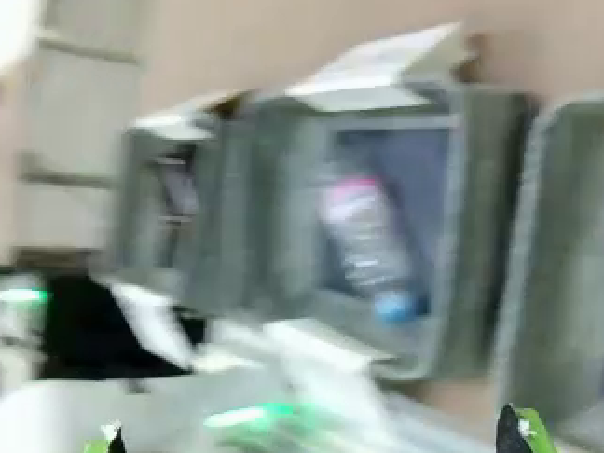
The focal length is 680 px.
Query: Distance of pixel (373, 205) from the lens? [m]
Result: 0.601m
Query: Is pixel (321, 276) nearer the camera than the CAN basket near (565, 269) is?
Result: no
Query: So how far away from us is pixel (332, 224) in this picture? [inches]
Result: 24.3in
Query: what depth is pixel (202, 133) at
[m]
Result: 0.811m
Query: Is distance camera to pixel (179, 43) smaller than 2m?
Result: yes
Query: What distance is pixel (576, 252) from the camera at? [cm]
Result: 43.9cm
